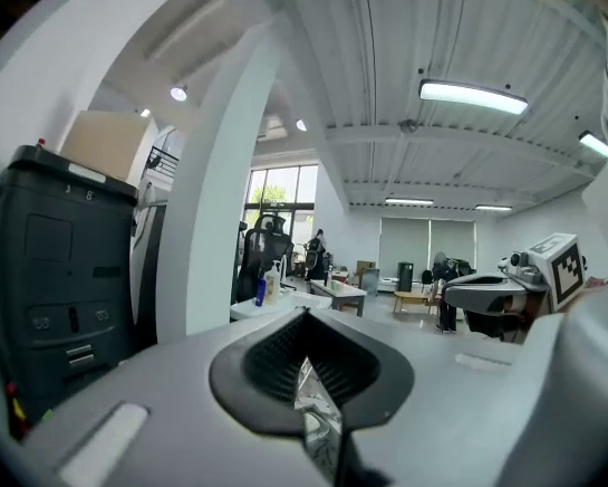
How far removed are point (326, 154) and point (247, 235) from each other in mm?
1806

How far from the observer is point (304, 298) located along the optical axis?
1370 millimetres

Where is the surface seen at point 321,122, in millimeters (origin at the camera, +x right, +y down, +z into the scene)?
(219, -1479, 1765)

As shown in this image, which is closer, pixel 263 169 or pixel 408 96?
pixel 408 96

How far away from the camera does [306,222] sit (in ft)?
20.12

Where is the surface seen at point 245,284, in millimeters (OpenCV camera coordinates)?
(-481, 343, 1357)

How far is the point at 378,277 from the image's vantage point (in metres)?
4.62

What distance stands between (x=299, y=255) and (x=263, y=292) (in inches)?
184.23

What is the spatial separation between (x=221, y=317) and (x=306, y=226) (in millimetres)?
5610

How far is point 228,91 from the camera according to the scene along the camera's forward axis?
1.646 feet

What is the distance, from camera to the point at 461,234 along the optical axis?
13.875 ft

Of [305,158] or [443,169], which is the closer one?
[443,169]

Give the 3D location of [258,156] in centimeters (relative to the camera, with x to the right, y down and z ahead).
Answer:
(-189.3, -353.9, 628.3)

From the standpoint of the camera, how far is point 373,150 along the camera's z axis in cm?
237.1

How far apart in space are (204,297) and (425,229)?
5.91 meters

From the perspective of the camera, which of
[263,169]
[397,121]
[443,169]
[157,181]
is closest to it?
[397,121]

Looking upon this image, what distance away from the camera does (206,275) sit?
529 mm

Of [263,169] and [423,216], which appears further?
[263,169]

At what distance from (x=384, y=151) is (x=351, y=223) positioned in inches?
121.98

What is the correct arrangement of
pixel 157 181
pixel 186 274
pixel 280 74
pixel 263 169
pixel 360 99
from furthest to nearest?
1. pixel 263 169
2. pixel 157 181
3. pixel 360 99
4. pixel 280 74
5. pixel 186 274

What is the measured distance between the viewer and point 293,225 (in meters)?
6.31

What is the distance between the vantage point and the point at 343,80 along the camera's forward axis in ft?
4.12

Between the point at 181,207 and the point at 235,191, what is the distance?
21.1 centimetres
